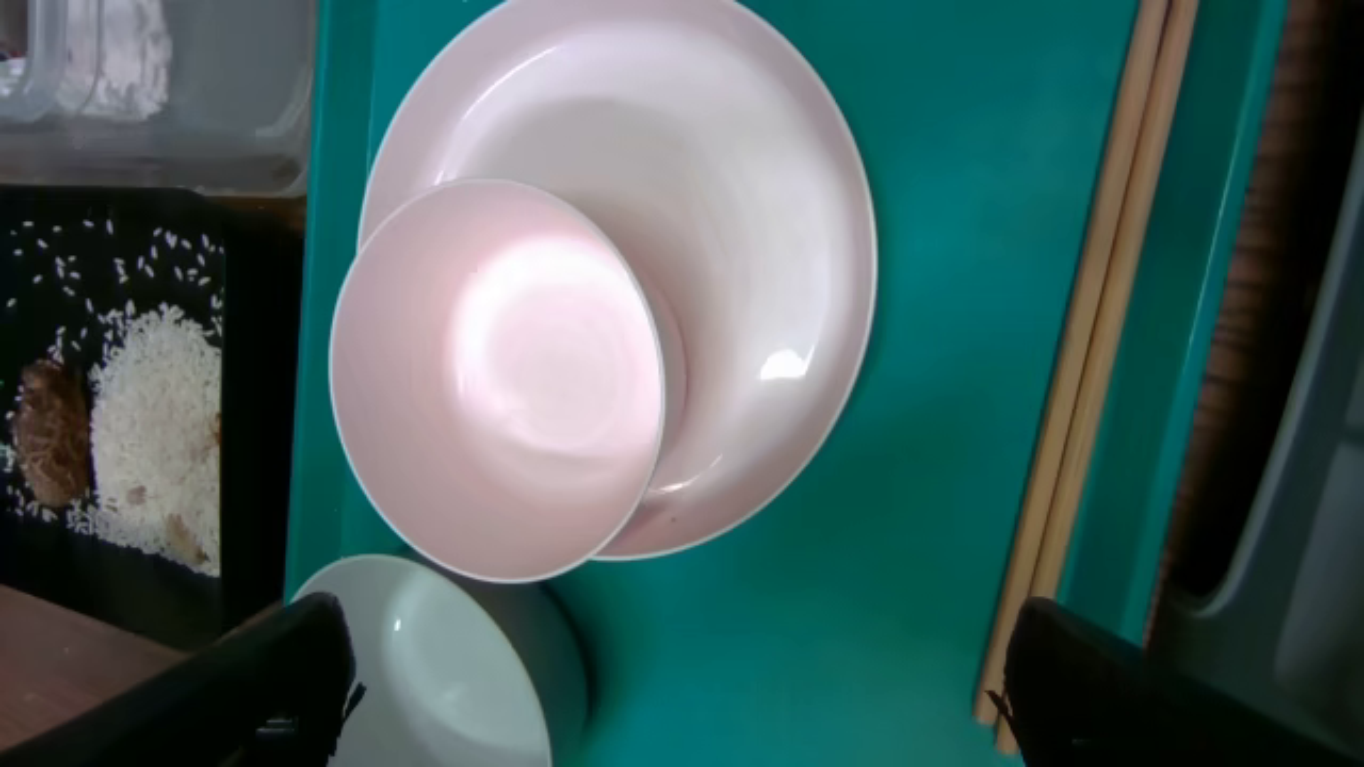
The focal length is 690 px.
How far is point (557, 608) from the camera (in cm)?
25.7
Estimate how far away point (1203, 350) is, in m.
0.170
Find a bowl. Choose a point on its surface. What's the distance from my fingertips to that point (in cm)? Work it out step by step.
Where the fingertips would meet: at (674, 634), depth ≈ 9.5 cm
Bowl: at (501, 371), depth ≈ 26.1 cm
Forward = object depth - fingertip depth = 26.1 - 9.5 = 16.6 cm
Right of the fingertips ≈ -6.5 cm
Down from the fingertips ≈ -3.8 cm
Total distance = sqrt(forward^2 + right^2 + down^2) = sqrt(16.6^2 + (-6.5)^2 + (-3.8)^2) = 18.2 cm
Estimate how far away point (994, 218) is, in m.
0.198
